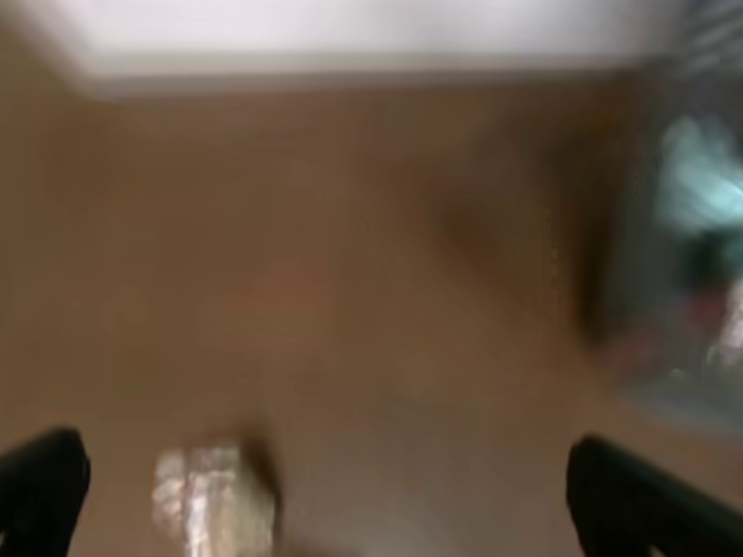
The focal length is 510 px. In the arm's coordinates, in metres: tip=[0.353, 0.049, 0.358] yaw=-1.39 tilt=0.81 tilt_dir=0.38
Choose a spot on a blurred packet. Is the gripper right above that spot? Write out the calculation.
Blurred packet: at (208, 495)
Spot straight below the gripper: (410, 453)
Gap right in the picture ≈ -0.169 m
Gap up in the picture ≈ -0.035 m
Picture right, in the arm's axes = (cos(yaw), sin(yaw)) = (cos(-1.39), sin(-1.39)) = (0.180, -0.984)
Picture up, in the arm's axes = (-sin(yaw), cos(yaw)) = (0.984, 0.180)
Move = gap right * picture right + gap up * picture up = -0.169 * (0.180, -0.984) + (-0.035) * (0.984, 0.180) = (-0.065, 0.160) m
Target = tip + move = (0.353, 0.049) + (-0.065, 0.160) = (0.288, 0.209) m
Distance to move = sqrt((-0.065)^2 + 0.160^2) = 0.173 m
Lined up (within 0.02 m)? 0.173 >= 0.02, so no
